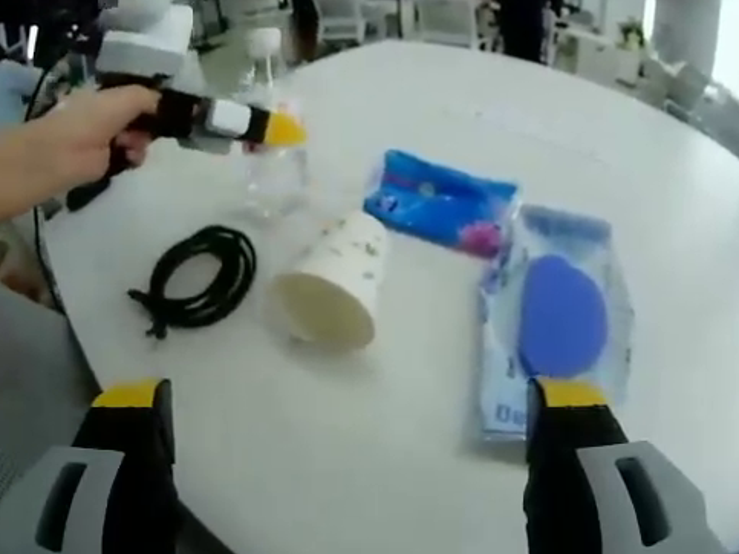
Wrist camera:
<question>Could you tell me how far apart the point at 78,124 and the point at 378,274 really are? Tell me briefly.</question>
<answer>About 21.1 centimeters apart.</answer>
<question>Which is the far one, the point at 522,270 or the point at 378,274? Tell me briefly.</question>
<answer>Looks like the point at 522,270.</answer>
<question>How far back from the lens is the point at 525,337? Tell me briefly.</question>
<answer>Depth: 20.2 centimeters.</answer>
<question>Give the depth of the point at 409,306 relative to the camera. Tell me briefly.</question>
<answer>Around 23.8 centimeters.</answer>
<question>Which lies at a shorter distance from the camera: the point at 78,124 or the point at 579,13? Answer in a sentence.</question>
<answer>The closer one is the point at 78,124.</answer>
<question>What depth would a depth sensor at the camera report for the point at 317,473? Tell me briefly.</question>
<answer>Looks like 16.3 centimeters.</answer>
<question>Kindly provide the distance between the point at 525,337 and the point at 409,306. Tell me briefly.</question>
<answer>About 8.8 centimeters, straight-line.</answer>
